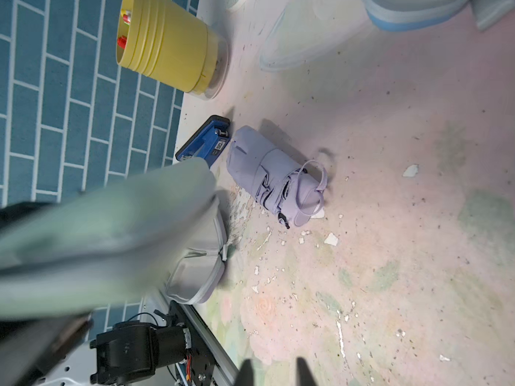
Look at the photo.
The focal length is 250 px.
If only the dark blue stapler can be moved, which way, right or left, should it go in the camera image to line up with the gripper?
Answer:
Right
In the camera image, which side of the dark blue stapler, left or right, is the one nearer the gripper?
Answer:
Right
